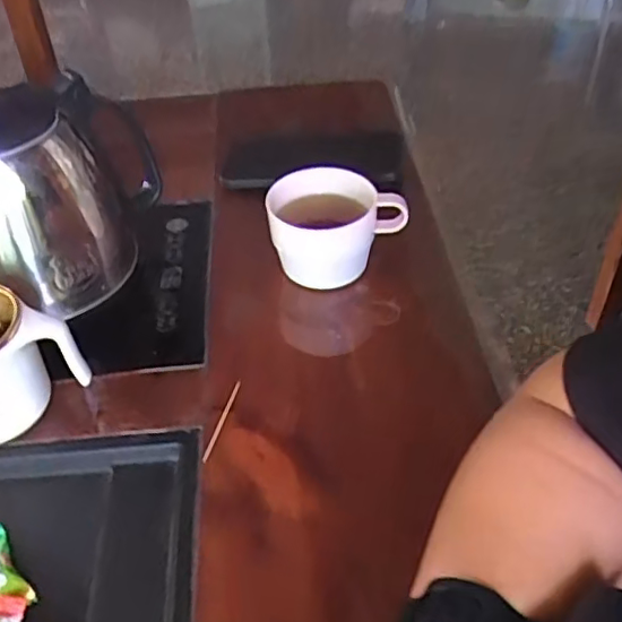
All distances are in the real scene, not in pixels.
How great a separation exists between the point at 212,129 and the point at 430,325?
358mm

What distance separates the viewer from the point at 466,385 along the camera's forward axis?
1.407ft

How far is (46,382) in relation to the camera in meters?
0.417

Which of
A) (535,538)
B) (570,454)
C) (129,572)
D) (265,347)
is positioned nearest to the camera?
(535,538)

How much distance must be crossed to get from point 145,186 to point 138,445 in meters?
0.225

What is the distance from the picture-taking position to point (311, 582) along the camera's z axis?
1.086 ft

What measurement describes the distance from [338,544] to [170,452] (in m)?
0.121

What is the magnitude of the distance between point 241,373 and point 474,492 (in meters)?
0.189

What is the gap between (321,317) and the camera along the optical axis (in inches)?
19.67

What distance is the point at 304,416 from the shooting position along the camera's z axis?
1.369ft

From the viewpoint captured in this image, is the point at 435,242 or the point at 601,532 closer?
the point at 601,532

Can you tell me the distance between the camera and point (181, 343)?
0.609 m

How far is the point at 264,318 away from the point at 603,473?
258 millimetres

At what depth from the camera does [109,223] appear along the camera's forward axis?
0.491 m

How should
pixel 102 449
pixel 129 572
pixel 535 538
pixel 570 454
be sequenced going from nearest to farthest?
pixel 535 538, pixel 570 454, pixel 129 572, pixel 102 449

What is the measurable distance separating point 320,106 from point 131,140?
12.56 inches

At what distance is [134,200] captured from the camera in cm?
53.4

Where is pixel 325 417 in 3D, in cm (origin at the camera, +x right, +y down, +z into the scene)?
(0.9, 6.7, 41.8)

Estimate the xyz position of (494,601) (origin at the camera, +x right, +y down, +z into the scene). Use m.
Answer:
(0.071, 0.112, 0.258)

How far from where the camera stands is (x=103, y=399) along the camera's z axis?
43.4 cm

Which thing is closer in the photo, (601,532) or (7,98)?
(601,532)

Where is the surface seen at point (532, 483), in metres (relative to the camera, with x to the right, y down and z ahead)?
(0.096, 0.075, 0.290)

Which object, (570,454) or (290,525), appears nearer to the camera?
(570,454)
